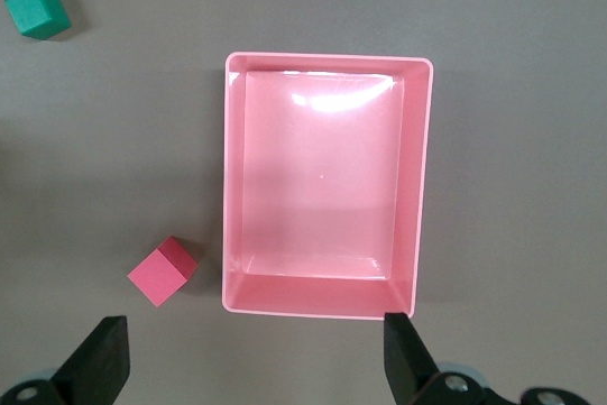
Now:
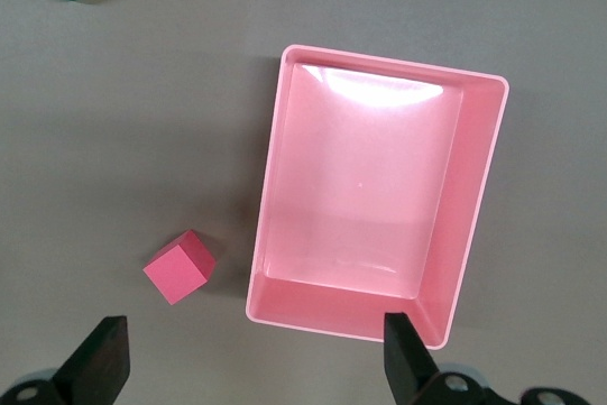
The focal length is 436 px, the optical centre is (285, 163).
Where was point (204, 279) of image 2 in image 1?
[185, 279]
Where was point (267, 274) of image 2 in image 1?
[241, 269]
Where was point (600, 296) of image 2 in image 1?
[565, 258]
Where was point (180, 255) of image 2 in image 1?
[160, 259]
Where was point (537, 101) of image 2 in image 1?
[474, 80]
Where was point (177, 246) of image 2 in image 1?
[157, 251]
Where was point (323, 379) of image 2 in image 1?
[312, 369]
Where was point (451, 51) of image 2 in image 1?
[387, 43]
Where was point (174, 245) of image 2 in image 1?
[155, 251]
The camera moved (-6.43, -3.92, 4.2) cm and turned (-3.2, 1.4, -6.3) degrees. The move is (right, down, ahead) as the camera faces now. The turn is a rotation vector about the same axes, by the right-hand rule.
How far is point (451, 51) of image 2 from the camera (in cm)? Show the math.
In image 1: (387, 43)
Lens distortion: small
Corrected for the turn = (387, 43) rotated by (3.2, -1.4, 6.3) degrees = (391, 29)
Disparity in x = 391 − 451 = -60 px
Pixels from centre = 391 − 285 = 106 px
Depth = (focal length × move right − pixels from centre × move ahead) ÷ disparity = (436 × (-6.43) − 106 × 4.2) ÷ (-60) = (-2803.48 − 445.2) ÷ (-60) = -3248.68 ÷ (-60) = 54.1 cm
